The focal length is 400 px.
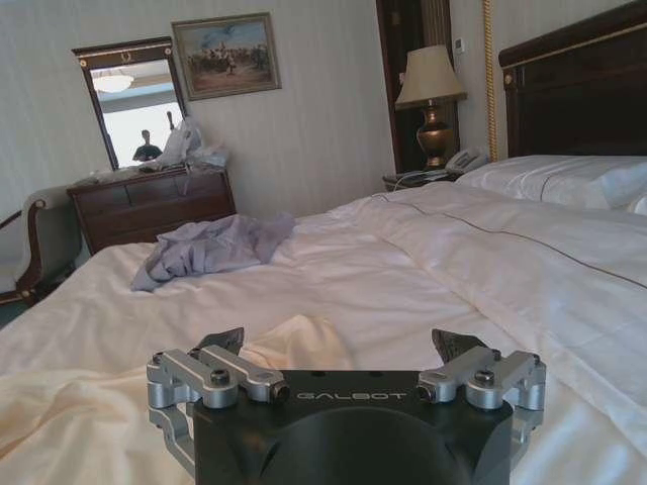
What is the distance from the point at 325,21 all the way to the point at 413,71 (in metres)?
1.48

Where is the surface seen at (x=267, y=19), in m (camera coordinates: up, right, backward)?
(1.889, -0.436, -3.294)

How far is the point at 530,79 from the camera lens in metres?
1.85

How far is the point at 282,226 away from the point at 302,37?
8.191 ft

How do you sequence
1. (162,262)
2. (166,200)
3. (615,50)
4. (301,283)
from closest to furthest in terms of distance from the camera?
(301,283), (162,262), (615,50), (166,200)

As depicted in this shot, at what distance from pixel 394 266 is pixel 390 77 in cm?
301.6

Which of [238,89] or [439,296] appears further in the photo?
[238,89]

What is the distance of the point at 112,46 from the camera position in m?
3.09

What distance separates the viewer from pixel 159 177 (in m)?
2.97

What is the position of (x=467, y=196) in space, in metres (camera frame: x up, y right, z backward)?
(0.167, 0.506, -1.354)

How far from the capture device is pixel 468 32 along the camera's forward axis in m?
2.30

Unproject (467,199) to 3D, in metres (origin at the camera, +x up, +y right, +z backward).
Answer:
(0.151, 0.489, -1.308)

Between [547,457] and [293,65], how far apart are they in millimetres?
3552

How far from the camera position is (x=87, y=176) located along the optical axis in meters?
3.29

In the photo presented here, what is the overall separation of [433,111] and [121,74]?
8.029 ft

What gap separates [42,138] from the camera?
10.391ft

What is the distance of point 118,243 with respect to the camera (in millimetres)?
3007

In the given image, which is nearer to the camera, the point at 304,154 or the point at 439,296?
the point at 439,296

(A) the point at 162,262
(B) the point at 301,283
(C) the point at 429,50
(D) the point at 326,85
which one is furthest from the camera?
(D) the point at 326,85

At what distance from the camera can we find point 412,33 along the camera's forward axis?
11.127 feet

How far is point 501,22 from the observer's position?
6.618ft

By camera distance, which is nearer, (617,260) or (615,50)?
(617,260)

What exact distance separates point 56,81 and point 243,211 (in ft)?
5.83
